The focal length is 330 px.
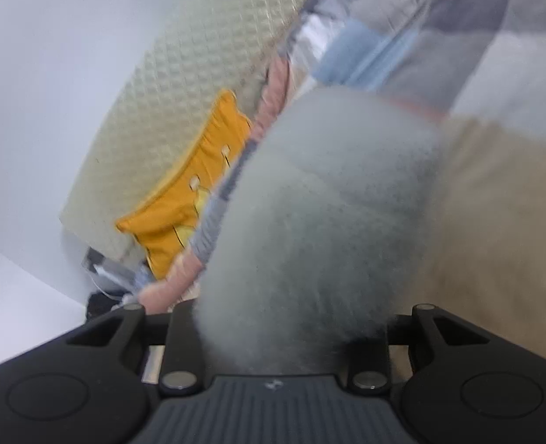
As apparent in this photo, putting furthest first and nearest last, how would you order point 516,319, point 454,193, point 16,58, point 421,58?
1. point 16,58
2. point 421,58
3. point 454,193
4. point 516,319

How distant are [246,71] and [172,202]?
51.8 centimetres

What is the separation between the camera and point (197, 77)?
1034 millimetres

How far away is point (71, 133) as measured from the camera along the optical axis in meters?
1.16

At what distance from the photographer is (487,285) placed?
0.20 meters

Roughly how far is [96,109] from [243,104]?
63.8 centimetres

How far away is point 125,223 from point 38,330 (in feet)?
2.66

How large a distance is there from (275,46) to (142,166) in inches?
25.91

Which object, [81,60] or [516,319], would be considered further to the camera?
[81,60]

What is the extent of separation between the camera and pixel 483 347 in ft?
0.20

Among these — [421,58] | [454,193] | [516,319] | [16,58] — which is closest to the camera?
[516,319]

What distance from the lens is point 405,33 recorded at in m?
0.50

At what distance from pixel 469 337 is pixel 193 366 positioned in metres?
0.07

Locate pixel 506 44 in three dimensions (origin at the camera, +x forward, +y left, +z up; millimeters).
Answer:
(285, -296, 221)

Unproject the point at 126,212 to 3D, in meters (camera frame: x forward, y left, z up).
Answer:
(1.226, 0.593, 0.034)

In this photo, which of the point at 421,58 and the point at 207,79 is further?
the point at 207,79

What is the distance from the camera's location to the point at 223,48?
1.00 meters

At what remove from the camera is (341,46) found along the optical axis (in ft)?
1.97

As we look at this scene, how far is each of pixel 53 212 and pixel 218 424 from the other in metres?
1.63

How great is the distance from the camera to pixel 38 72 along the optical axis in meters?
1.02

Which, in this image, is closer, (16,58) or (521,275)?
(521,275)

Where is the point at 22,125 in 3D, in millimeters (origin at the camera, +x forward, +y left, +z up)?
(1097, 1136, 420)

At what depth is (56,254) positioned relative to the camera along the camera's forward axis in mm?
1402
